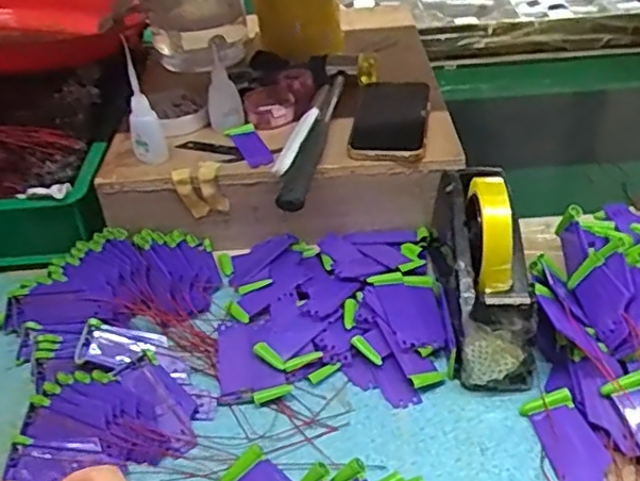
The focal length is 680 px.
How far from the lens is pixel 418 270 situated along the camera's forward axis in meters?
0.613

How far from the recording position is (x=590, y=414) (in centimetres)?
48.7

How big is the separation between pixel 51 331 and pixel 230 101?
27.7 cm

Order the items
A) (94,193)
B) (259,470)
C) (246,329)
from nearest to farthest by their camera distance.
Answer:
(259,470), (246,329), (94,193)

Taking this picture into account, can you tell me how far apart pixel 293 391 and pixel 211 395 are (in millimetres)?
66

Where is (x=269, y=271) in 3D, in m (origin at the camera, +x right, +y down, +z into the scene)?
(-0.048, 0.030, 0.637)

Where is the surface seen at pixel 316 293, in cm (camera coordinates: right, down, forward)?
(-0.3, 4.7, 60.1)

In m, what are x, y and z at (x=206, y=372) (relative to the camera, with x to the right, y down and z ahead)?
(-0.092, 0.108, 0.552)

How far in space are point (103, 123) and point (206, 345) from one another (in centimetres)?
36.6

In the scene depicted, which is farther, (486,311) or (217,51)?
(217,51)

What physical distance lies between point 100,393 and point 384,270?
25.7 centimetres

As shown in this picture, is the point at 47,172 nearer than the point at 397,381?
No

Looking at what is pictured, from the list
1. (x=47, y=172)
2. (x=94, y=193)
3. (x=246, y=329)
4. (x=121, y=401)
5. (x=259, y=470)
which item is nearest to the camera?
(x=259, y=470)

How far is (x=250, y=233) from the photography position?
26.61 inches

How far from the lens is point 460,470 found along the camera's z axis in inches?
18.64

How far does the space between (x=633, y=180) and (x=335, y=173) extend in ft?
1.182

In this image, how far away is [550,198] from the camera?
789mm

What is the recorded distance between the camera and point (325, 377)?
0.542 metres

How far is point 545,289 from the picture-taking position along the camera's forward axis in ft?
1.837

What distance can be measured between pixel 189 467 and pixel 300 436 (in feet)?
0.270

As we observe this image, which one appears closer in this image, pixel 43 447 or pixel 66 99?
pixel 43 447

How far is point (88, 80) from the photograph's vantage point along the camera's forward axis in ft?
2.710

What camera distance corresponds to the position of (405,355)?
1.786ft
